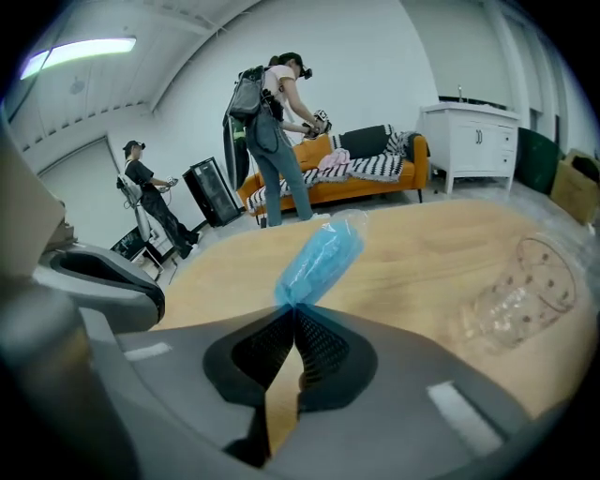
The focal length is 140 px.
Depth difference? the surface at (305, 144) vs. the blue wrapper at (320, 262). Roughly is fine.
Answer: around 1.2 m
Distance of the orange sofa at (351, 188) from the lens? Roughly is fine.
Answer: around 1.0 m
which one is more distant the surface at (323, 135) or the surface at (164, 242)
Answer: the surface at (164, 242)
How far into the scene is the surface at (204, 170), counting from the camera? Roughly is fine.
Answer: around 1.8 m
